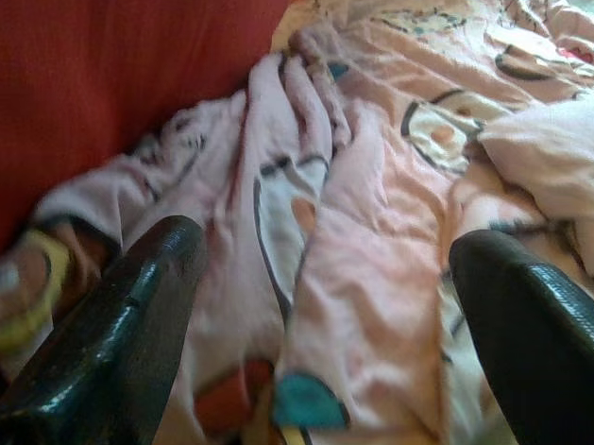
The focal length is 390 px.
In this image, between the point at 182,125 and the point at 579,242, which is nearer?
the point at 579,242

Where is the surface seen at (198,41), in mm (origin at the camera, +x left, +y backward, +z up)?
(89, -342, 164)

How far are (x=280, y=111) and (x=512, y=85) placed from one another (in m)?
0.36

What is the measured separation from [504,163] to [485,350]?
28.9 cm

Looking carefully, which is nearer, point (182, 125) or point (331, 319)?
point (331, 319)

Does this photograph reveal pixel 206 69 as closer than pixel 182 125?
No

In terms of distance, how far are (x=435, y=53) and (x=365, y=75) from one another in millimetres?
151

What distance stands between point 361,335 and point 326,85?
0.38 metres

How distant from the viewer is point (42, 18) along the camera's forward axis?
0.16 m

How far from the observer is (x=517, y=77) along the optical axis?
59.5 cm

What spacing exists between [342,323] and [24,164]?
20.1 cm

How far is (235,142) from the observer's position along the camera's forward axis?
328 mm

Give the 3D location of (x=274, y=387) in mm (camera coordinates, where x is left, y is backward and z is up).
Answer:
(14, -229, -100)

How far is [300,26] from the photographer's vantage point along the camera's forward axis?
29.82 inches

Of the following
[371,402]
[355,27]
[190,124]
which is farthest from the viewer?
[355,27]

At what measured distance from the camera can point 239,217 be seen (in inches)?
10.50

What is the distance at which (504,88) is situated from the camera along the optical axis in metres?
0.53

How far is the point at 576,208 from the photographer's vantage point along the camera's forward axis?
10.79 inches

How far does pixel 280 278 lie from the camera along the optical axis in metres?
0.26

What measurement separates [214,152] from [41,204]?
0.13 m

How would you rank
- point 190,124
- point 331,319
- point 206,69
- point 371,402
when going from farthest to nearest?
point 206,69
point 190,124
point 331,319
point 371,402

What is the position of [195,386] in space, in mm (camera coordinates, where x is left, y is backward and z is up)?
(59, -218, -95)

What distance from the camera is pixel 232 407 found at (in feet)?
0.75
